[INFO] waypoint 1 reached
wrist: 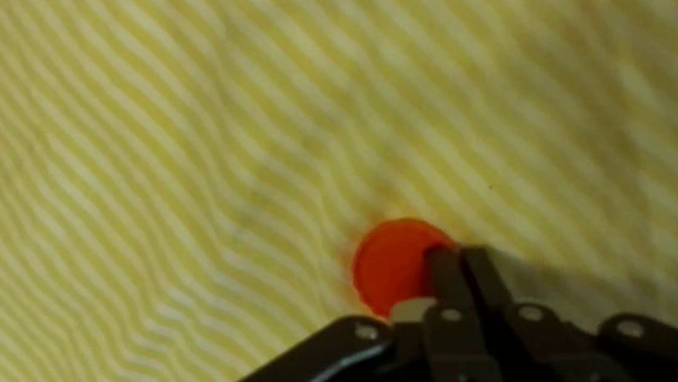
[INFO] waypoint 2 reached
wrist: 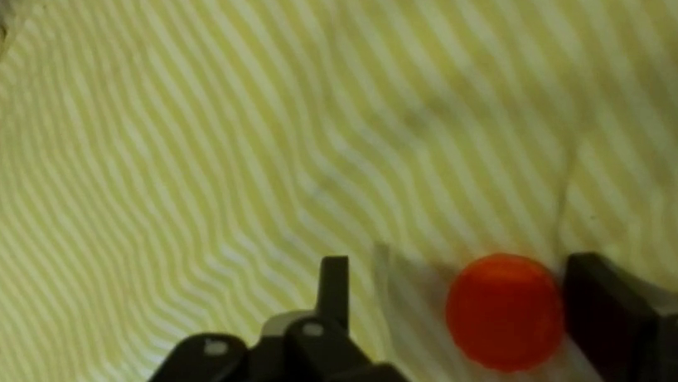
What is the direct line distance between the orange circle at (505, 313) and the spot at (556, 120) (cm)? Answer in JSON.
{"result_cm": 4.9}

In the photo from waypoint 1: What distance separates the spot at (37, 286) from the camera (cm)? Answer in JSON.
{"result_cm": 22.8}

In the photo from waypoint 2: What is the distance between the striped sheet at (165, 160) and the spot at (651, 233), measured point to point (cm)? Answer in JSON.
{"result_cm": 15.5}

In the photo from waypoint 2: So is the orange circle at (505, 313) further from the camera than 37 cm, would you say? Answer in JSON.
{"result": false}

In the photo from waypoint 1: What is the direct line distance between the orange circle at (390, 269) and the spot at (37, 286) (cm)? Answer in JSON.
{"result_cm": 14.1}

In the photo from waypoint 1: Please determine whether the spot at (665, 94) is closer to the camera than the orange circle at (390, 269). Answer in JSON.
{"result": true}

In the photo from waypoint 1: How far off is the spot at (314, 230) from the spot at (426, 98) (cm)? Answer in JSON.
{"result_cm": 5.1}

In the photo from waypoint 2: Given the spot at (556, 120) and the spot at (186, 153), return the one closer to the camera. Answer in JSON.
{"result": "spot at (556, 120)"}

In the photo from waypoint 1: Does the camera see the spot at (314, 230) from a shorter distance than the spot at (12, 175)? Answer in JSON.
{"result": true}

